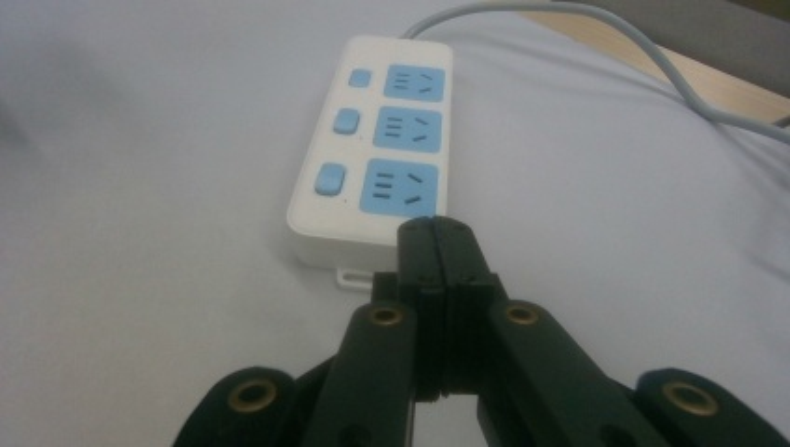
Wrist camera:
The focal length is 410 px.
what is distance of the blue button near (x=330, y=177) to the camera
A) 13 cm
B) 9 cm
C) 6 cm
D) 19 cm
-> D)
I'd like to know the width of the power strip.
A) 4 cm
B) 7 cm
C) 2 cm
D) 1 cm
-> B)
Range to the power strip?
A) 19 cm
B) 2 cm
C) 9 cm
D) 4 cm
-> A)
